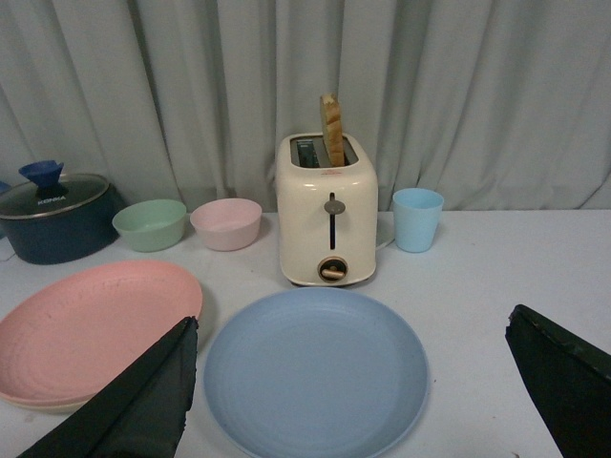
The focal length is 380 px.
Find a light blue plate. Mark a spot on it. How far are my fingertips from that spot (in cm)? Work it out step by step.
Where the fingertips would meet: at (335, 319), depth ~ 10.0 cm
Light blue plate: at (315, 373), depth ~ 39.8 cm
Forward = object depth - fingertip depth = 39.8 - 10.0 = 29.8 cm
Right of the fingertips ~ 0.2 cm
Down from the fingertips ~ 12.4 cm
Distance = sqrt(forward**2 + right**2 + down**2) = sqrt(29.8**2 + 0.2**2 + 12.4**2) = 32.3 cm
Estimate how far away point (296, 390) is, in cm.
38.0
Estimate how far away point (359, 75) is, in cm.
56.4
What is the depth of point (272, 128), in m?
0.62
